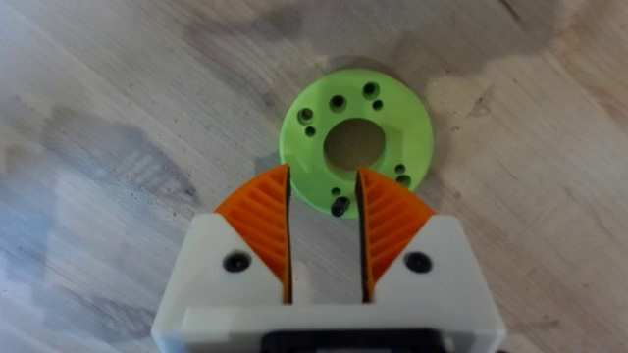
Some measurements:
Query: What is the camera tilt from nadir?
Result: 21°
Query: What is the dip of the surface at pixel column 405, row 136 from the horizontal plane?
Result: 2°
